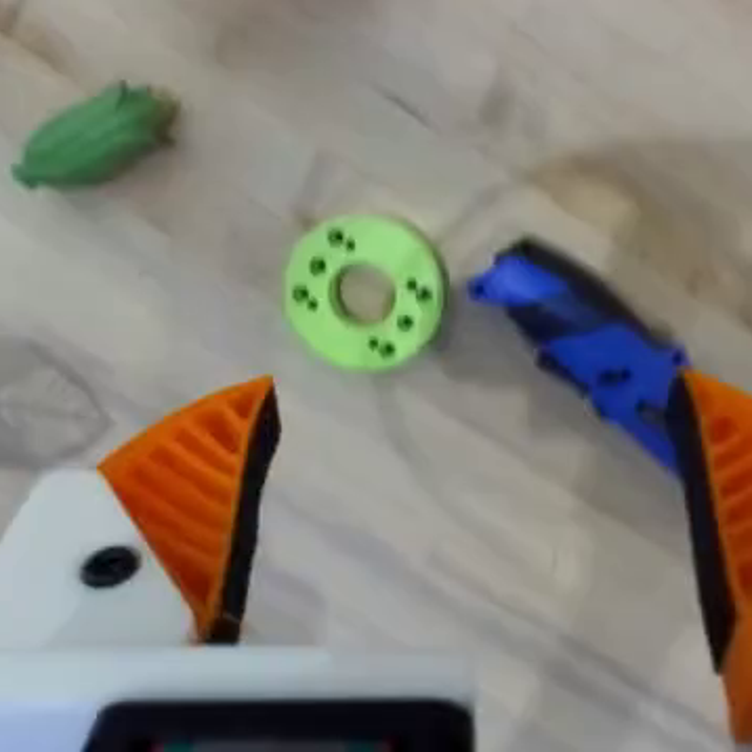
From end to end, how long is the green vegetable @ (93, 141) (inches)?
4 in.
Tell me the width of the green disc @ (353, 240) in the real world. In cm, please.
9 cm.
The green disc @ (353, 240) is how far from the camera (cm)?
42 cm.
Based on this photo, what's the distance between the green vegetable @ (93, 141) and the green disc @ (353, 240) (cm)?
15 cm.
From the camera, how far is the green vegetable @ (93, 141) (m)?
0.41 m.
